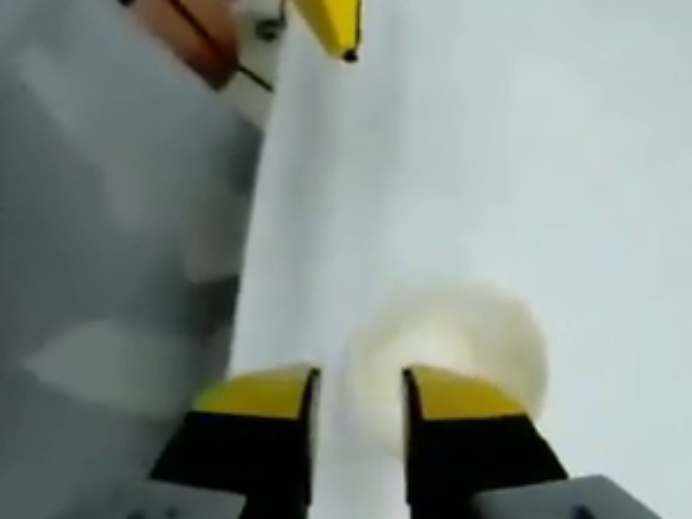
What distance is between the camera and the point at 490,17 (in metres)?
0.33

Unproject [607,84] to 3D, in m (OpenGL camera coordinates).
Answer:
(0.196, 0.122, -0.310)

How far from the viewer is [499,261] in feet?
0.91

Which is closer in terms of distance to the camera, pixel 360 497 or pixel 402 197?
pixel 360 497

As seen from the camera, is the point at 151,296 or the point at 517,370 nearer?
the point at 517,370

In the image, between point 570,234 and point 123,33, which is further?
point 570,234

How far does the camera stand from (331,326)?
0.27 metres

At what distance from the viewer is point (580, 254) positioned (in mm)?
276

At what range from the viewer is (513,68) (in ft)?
1.03

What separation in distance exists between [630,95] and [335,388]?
0.953 ft

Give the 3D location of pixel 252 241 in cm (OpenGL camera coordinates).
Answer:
(-5.5, 1.0, -28.5)

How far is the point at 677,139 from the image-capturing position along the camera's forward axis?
0.970 ft

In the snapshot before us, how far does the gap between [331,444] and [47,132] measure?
0.21m

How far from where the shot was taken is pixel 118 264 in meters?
0.24

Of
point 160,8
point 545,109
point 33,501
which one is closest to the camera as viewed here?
point 33,501

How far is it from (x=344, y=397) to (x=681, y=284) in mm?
222

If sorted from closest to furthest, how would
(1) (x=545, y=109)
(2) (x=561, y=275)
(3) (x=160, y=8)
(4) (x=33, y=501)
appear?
(4) (x=33, y=501)
(2) (x=561, y=275)
(1) (x=545, y=109)
(3) (x=160, y=8)

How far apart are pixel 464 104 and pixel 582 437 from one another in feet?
0.73

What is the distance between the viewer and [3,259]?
185 mm

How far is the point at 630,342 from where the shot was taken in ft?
0.85

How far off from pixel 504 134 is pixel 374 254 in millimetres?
117

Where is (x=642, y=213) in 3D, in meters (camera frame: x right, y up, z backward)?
(0.195, 0.022, -0.281)

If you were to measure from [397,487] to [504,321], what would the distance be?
125mm
